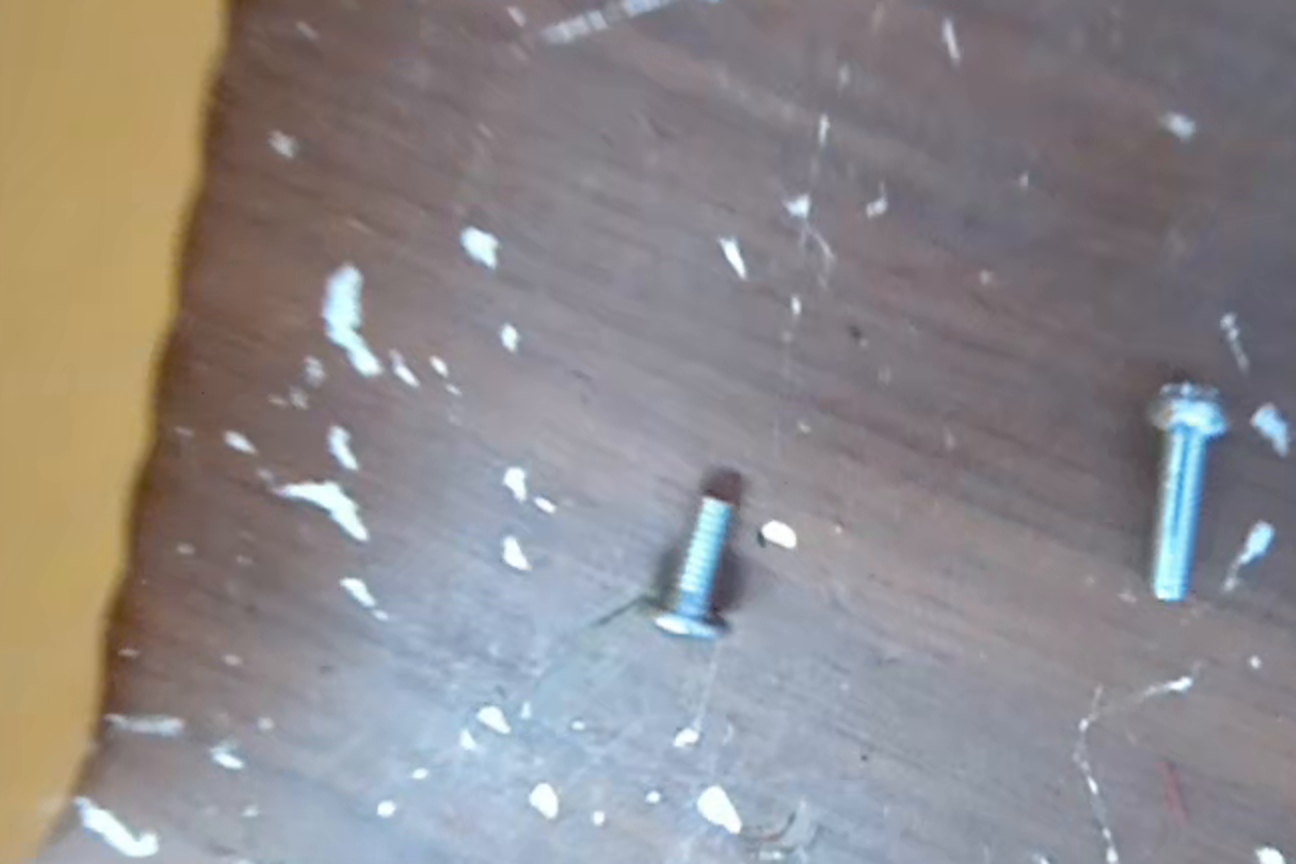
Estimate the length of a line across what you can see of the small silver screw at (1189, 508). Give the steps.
True size ≈ 2.3 cm
Edge pixels: (1189, 385), (1189, 591)
Size in pixels = 591 - 385 = 206 px
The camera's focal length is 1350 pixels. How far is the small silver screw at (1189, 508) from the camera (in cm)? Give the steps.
Distance = focal length · true size / size in pixels = 1350 · 2.3 / 206 = 15.1 cm
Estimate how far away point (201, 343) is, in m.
0.170
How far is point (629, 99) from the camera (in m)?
0.162
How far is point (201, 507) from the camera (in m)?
0.173
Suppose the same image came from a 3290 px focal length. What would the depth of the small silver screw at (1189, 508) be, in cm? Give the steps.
Distance = focal length · true size / size in pixels = 3290 · 2.3 / 206 = 36.7 cm
